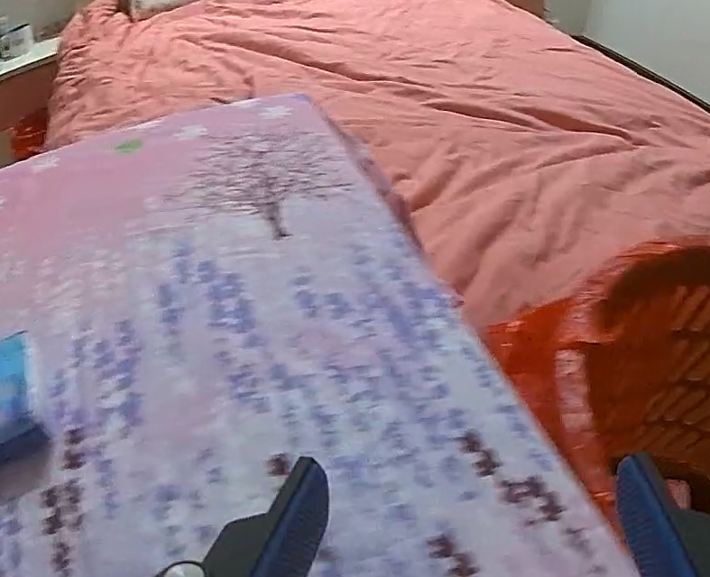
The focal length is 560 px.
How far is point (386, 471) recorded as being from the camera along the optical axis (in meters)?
0.181

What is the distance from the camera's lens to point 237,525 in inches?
3.55

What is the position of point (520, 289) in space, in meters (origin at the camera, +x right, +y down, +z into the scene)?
(0.184, 0.000, 0.606)

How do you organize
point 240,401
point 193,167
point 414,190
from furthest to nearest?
point 414,190 > point 193,167 > point 240,401

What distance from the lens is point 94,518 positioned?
168 mm

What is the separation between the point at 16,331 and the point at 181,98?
89.9 centimetres

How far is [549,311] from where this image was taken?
10.83 inches

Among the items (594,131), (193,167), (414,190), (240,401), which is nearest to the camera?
(240,401)

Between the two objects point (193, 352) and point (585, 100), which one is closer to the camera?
point (193, 352)

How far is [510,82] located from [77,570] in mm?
1150

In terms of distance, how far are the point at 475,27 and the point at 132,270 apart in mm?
1392

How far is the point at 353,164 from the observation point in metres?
0.333

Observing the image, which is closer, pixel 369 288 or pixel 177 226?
pixel 369 288

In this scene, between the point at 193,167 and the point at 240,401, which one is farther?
the point at 193,167

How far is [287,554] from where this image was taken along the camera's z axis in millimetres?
89

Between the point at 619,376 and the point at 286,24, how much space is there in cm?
141.9

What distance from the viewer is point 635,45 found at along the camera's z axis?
2372mm

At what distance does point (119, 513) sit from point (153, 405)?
4.6 cm

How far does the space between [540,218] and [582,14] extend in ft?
8.279

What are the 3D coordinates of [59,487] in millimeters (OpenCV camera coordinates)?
(-115, 69, 177)

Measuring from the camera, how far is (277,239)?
0.278 m

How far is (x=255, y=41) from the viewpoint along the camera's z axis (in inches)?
50.32

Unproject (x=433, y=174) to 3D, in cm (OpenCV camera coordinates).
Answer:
(11.1, -16.8, 79.8)
